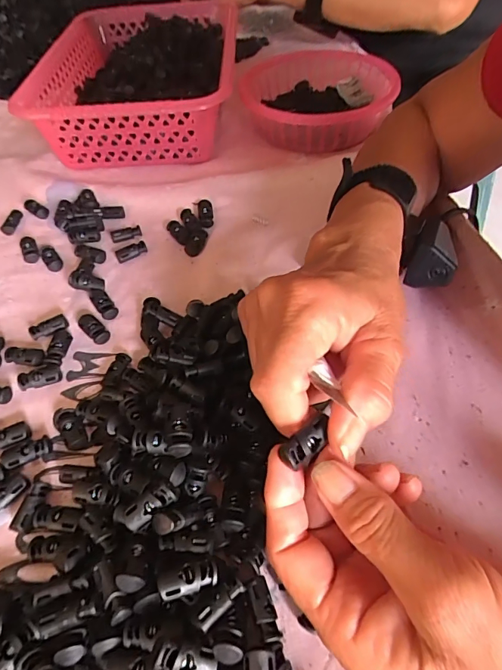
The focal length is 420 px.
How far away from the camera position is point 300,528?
182 millimetres

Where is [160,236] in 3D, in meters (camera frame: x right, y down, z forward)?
(-0.082, -0.090, 0.385)

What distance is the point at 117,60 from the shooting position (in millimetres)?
485

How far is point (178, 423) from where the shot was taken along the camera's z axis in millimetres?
232

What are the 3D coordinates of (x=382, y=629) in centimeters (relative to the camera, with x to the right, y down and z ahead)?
(4.8, 10.7, 15.3)

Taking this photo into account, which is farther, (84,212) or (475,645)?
(84,212)

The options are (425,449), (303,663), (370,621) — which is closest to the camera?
(370,621)

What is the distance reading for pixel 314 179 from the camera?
0.410 meters

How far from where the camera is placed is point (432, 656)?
141 mm

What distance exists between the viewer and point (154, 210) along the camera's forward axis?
0.403m

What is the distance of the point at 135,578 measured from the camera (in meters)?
0.194

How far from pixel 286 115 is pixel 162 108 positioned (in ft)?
0.398

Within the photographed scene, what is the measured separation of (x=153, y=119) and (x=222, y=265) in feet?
0.545

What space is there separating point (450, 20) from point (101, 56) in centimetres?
46.2

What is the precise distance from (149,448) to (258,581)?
8.7 cm

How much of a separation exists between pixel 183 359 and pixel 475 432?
0.188 meters

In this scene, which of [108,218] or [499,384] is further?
[108,218]

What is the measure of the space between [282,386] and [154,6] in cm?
58.1

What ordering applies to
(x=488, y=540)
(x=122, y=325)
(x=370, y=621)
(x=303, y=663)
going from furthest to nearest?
1. (x=122, y=325)
2. (x=488, y=540)
3. (x=303, y=663)
4. (x=370, y=621)

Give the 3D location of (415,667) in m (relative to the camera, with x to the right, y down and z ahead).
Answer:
(0.056, 0.113, 0.144)

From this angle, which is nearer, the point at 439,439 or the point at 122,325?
the point at 439,439

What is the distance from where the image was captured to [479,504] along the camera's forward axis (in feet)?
0.767

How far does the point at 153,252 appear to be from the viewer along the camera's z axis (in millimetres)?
371
